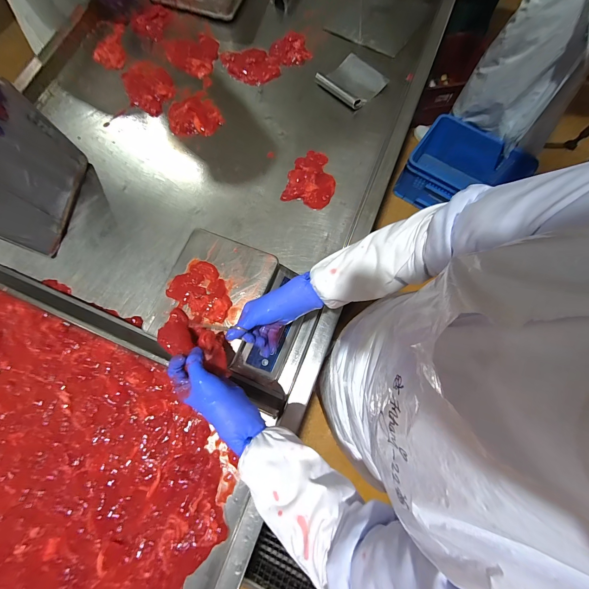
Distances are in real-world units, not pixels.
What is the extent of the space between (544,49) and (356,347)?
1.462 m

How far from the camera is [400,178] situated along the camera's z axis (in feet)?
4.723

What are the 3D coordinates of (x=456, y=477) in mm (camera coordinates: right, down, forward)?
(88, 100, 153)

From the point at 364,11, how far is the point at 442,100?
94.1 centimetres

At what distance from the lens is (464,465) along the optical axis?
147 millimetres

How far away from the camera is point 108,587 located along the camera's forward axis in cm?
47.9

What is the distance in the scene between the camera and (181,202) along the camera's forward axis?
2.342ft

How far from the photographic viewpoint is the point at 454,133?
1424mm

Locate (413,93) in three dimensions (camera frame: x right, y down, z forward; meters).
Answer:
(0.328, -0.552, 0.771)

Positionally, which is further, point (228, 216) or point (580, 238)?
point (228, 216)

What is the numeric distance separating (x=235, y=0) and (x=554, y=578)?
128.2cm

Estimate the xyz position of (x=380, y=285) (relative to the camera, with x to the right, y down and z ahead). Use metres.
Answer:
(0.122, -0.012, 0.401)

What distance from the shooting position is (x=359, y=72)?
0.786m

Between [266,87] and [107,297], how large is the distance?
70.8 cm

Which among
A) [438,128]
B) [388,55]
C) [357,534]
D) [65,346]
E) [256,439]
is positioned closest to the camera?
[357,534]

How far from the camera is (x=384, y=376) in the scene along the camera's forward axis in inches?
10.10

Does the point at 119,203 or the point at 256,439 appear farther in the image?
the point at 119,203

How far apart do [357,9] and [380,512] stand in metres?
1.219

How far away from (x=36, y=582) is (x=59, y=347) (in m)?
0.401

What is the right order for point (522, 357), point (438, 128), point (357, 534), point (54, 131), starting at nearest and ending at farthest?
point (522, 357) → point (357, 534) → point (54, 131) → point (438, 128)

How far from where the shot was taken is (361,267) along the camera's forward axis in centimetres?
39.1

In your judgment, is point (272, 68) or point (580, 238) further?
point (272, 68)

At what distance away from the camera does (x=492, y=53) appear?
1164 mm
